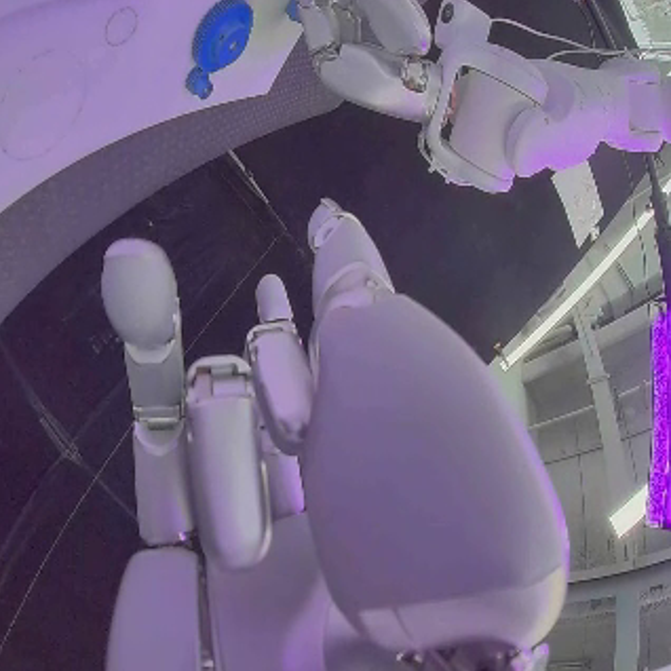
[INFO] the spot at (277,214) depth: 980 mm.
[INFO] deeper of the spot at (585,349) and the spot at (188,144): The spot at (585,349).
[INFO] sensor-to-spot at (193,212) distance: 755 mm.
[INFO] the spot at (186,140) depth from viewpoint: 281 mm.
